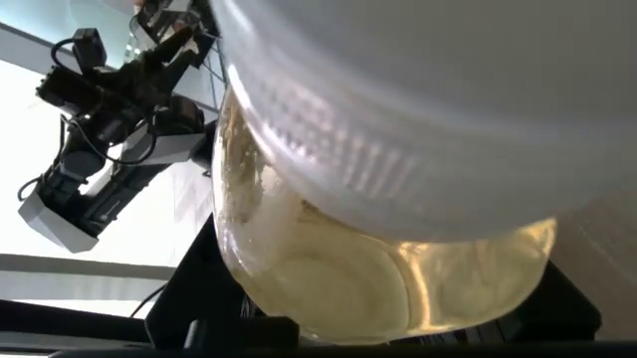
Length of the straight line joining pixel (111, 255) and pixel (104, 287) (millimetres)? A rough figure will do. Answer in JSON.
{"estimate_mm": 177}
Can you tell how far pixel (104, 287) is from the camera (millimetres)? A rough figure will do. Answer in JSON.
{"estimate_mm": 1704}
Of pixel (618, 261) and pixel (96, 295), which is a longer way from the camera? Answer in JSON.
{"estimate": "pixel (96, 295)"}
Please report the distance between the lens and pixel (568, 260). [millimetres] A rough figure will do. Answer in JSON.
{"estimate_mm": 344}
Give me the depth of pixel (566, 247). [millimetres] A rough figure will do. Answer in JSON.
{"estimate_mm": 348}
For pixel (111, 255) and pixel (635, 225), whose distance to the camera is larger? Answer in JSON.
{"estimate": "pixel (111, 255)"}
